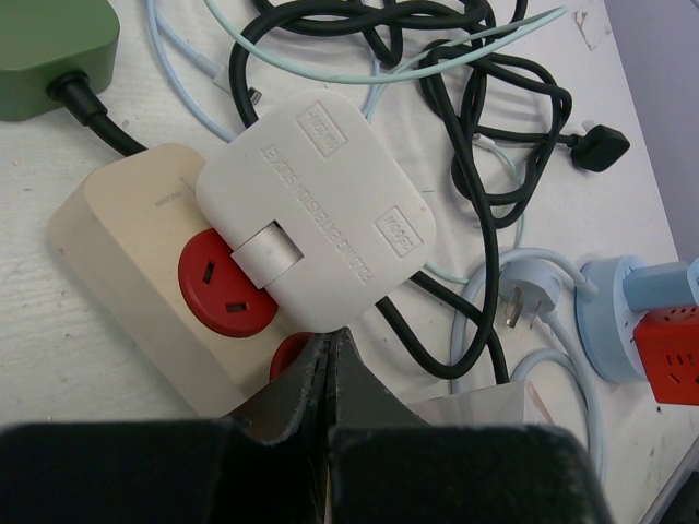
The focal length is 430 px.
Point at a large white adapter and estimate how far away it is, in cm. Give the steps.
Position in the image: (323, 221)
Opposite edges: (252, 126), (381, 297)
Apparent size = √((381 - 252)² + (297 - 126)²) = 214 px
Physical size ≈ 6.2 cm
Depth = focal length · physical size / apparent size = 430 · 6.2 / 214 = 12.5 cm
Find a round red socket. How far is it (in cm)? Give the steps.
Position in the image: (220, 294)
Opposite edges: (184, 248), (255, 333)
Apparent size = √((255 - 184)² + (333 - 248)²) = 111 px
Physical size ≈ 3.3 cm
Depth = focal length · physical size / apparent size = 430 · 3.3 / 111 = 12.8 cm
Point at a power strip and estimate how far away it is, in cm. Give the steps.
Position in the image: (122, 229)
Opposite edges: (98, 169), (269, 366)
Apparent size = √((269 - 98)² + (366 - 169)²) = 261 px
Physical size ≈ 7.5 cm
Depth = focal length · physical size / apparent size = 430 · 7.5 / 261 = 12.4 cm
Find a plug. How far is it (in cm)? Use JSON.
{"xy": [530, 284], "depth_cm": 24.6}
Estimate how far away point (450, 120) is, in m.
0.235
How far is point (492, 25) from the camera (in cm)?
30.4
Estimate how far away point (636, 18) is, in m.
0.521
